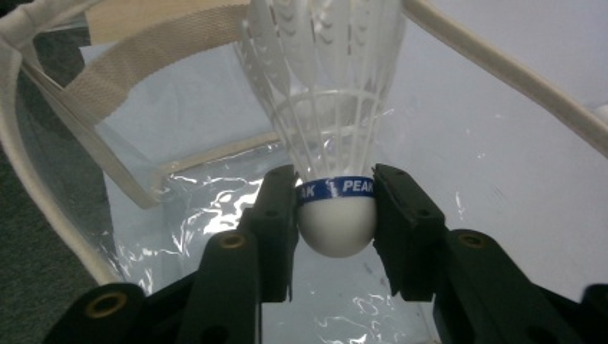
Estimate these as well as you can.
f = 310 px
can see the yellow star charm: No.
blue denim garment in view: No.
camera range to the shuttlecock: 9 cm.
